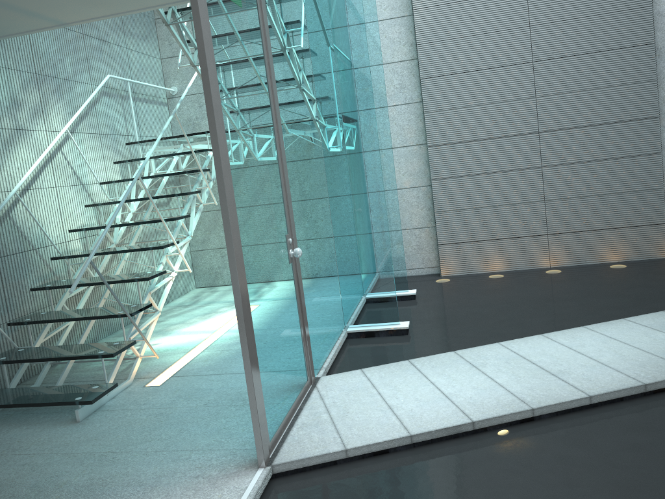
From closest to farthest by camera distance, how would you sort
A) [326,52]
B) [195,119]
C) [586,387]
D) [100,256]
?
[586,387]
[326,52]
[100,256]
[195,119]

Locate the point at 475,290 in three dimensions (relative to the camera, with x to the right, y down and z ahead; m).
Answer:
(1.19, 0.51, 4.82)

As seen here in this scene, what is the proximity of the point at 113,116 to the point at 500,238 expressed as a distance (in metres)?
3.64

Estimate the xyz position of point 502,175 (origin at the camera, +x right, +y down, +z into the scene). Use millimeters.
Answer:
(1556, -493, 5273)

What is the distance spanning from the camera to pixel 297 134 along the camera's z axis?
3.22m

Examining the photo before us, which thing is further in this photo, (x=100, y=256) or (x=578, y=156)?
(x=578, y=156)

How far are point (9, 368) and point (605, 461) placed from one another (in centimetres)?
334

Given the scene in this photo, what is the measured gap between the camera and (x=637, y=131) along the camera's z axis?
5014 millimetres

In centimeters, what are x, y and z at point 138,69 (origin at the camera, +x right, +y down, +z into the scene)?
(-185, -152, 547)

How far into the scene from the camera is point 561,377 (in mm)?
2692

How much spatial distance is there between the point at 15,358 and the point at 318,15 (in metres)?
2.75

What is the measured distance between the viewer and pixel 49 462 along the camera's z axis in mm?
2488

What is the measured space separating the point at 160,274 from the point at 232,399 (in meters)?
1.09

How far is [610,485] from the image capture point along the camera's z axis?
1923 millimetres

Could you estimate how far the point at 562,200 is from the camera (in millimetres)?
5208

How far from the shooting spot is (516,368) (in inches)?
113

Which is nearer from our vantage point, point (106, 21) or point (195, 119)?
point (106, 21)

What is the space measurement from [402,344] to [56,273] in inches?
97.5

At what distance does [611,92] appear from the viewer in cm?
501

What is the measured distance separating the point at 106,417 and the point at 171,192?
328 cm

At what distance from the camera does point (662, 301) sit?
12.7ft

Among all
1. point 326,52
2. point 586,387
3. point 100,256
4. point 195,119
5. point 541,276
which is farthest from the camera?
point 195,119

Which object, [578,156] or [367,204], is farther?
[578,156]
